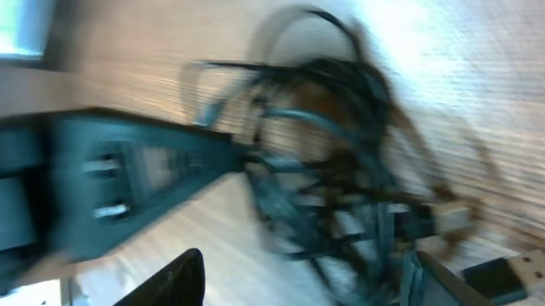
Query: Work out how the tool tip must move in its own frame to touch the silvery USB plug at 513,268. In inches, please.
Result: right: 2.7 in, down: 0.8 in and forward: 0.8 in
